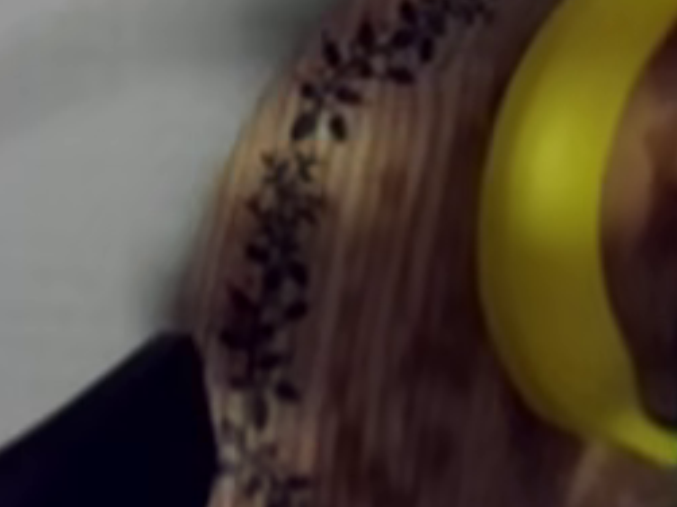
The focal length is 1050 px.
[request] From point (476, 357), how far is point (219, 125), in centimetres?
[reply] approximately 9.6cm
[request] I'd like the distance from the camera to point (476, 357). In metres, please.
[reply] approximately 0.289m
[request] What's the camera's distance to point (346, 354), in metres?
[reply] approximately 0.287m
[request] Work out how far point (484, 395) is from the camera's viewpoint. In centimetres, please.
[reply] approximately 28.9cm
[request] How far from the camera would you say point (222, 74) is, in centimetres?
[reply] approximately 29.3cm
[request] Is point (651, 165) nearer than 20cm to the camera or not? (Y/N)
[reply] N
